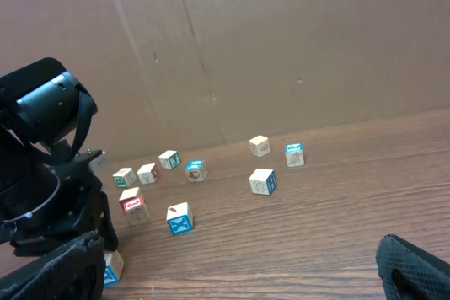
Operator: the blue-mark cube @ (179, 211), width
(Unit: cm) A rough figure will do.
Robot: 4 cm
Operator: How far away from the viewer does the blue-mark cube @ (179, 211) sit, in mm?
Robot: 397 mm
